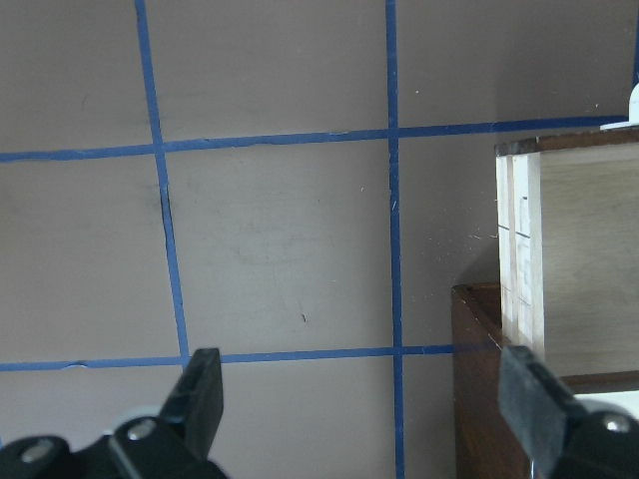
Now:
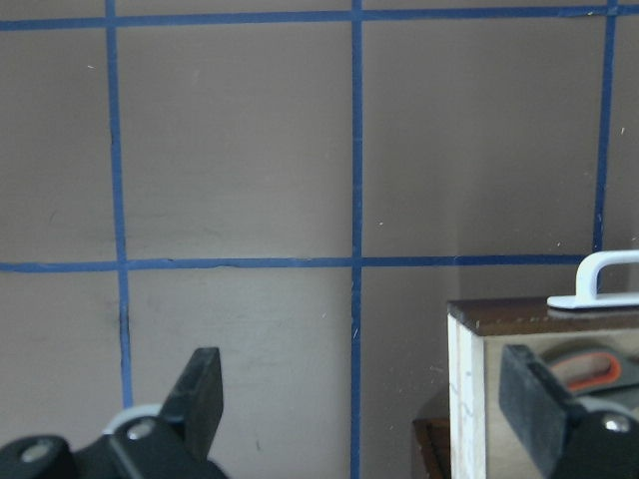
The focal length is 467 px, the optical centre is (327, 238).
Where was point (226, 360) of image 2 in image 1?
[267, 238]
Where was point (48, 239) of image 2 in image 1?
[83, 124]
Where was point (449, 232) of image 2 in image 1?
[486, 96]
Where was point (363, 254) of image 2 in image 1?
[400, 125]
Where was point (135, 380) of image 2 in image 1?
[180, 262]
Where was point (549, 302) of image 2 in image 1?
[602, 128]
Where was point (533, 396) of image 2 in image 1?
on the gripper
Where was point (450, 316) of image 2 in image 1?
[499, 158]
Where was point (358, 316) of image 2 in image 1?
[397, 188]
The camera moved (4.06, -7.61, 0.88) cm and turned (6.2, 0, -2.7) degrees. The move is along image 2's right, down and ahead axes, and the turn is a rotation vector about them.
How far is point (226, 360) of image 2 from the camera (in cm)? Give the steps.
In image 1: (267, 238)
Lens distortion: small
Corrected for the turn = (267, 238) rotated by (-6.2, 0, 2.7) degrees = (266, 286)
Shift in y = 286 − 360 = -74 px
Pixels from centre = 286 − 238 = 48 px
Depth = (focal length × move down − pixels from centre × move ahead) / shift = (467 × (-7.61) − 48 × 0.88) / (-74) = (-3553.87 − 42.24) / (-74) = -3596.11 / (-74) = 48.6 cm
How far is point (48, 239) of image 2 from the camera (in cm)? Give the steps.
In image 1: (83, 124)
Lens distortion: small
Corrected for the turn = (83, 124) rotated by (-6.2, 0, 2.7) degrees = (93, 165)
Shift in y = 165 − 239 = -74 px
Pixels from centre = 165 − 238 = -73 px
Depth = (focal length × move down − pixels from centre × move ahead) / shift = (467 × (-7.61) − (-73) × 0.88) / (-74) = (-3553.87 − (-64.24)) / (-74) = -3489.63 / (-74) = 47.2 cm
